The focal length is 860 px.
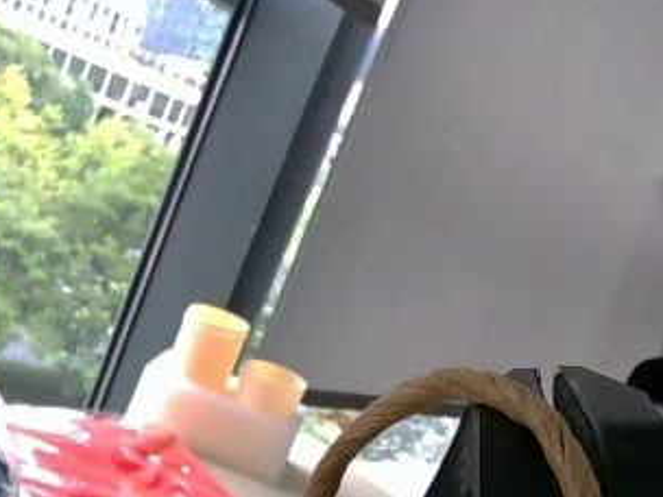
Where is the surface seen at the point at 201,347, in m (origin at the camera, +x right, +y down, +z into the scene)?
(-0.110, 0.087, 0.763)

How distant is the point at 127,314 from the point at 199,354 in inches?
19.03

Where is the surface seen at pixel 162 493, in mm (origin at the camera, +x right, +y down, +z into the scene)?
(-116, 171, 603)

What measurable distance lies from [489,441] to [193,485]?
0.60 meters

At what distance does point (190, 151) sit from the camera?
3.971 feet

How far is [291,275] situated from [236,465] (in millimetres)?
432

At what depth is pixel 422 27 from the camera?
3.842 feet

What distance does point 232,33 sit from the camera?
3.916 ft

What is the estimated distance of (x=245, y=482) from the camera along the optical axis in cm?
74.3

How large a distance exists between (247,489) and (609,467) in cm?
69.7

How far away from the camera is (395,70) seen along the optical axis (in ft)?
3.84

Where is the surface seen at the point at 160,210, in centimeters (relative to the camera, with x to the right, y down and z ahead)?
(-22.6, -4.8, 121.8)

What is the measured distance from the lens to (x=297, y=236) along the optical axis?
1.15 m

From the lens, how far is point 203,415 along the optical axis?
2.442 feet

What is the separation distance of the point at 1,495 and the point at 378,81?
84.8cm

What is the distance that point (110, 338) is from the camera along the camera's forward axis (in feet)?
4.03

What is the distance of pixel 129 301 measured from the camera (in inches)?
47.95

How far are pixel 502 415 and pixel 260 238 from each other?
1.06 meters
